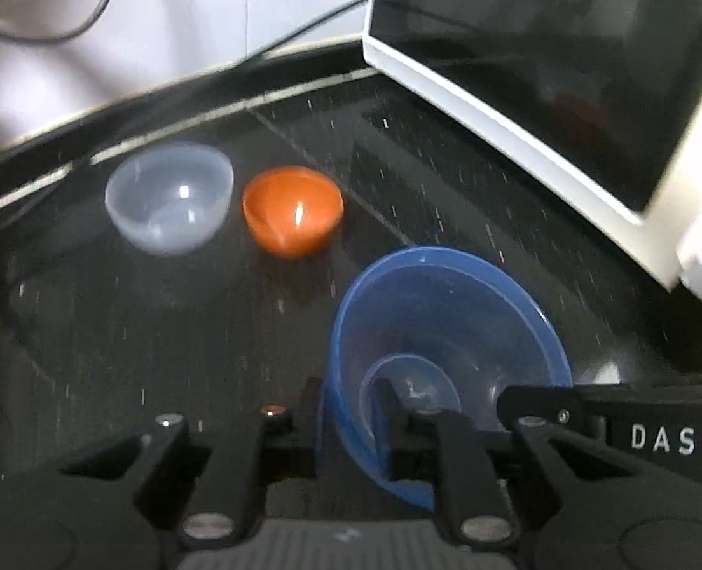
the spot at (6,368) or the large translucent blue bowl seen at (444,326) nearer to camera
Format: JSON
Answer: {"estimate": "large translucent blue bowl seen at (444,326)"}
need distance the white microwave seen at (564,78) to the large translucent blue bowl seen at (444,326)
I need it in mm. Format: JSON
Answer: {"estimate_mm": 226}
Camera-to-spot at (255,68) range? I need it in mm. Format: JSON
Answer: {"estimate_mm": 421}
Any idea how far the black countertop seen at (88,326) is from the small orange bowl seen at (292,211)? I need it in mm. Format: JSON
Answer: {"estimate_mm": 159}
